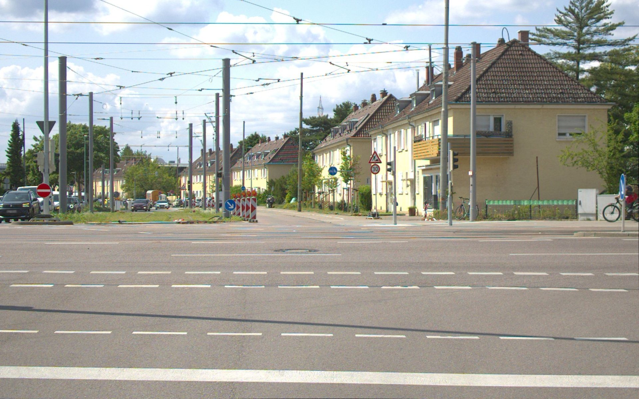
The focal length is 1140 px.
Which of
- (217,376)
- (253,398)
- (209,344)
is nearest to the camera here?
(253,398)

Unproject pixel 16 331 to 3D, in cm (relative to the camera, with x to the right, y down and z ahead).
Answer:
(-294, 132, 1111)

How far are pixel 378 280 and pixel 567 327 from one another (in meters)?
4.59

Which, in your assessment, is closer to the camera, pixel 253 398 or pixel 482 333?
pixel 253 398

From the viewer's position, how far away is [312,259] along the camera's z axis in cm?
1919

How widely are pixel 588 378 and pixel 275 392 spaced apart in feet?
8.68

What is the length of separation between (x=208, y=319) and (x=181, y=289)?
2.88m

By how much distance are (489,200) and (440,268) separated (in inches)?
1797

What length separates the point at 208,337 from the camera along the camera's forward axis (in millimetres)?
10929

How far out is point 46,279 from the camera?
15.9m

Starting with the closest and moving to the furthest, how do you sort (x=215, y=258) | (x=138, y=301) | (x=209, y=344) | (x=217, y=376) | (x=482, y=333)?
(x=217, y=376) → (x=209, y=344) → (x=482, y=333) → (x=138, y=301) → (x=215, y=258)

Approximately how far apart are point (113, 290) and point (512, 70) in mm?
52306

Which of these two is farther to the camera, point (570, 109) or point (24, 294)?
point (570, 109)

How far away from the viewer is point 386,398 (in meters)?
8.15

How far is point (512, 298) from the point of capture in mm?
14406

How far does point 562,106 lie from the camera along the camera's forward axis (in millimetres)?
63276

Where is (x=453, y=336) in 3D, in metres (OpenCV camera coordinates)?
(1.33, 1.38, 11.19)

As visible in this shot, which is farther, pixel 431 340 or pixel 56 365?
pixel 431 340

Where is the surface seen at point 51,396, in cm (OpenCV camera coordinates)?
(-184, 138, 788)

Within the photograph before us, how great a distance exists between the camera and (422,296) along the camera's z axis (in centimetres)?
1448

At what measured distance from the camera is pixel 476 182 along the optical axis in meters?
62.9

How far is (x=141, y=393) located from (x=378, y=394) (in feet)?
5.54

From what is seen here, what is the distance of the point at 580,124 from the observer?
6371 centimetres
